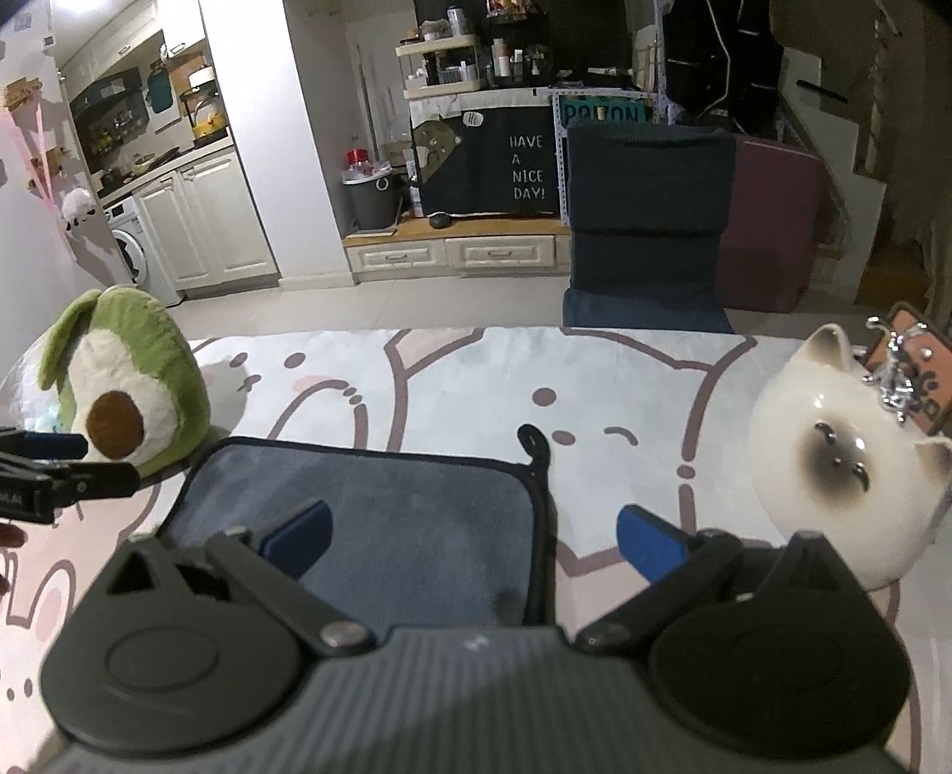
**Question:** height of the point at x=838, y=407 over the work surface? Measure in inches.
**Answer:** 3.8 in

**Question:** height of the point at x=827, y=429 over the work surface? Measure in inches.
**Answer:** 3.4 in

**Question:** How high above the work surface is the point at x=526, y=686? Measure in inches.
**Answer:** 8.1 in

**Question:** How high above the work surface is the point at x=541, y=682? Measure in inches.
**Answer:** 8.1 in

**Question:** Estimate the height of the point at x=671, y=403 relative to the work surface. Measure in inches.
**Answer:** 0.0 in

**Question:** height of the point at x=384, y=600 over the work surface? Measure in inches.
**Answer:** 0.6 in

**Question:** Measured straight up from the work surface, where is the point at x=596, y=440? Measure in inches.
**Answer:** 0.0 in

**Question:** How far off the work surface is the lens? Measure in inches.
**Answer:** 10.4 in

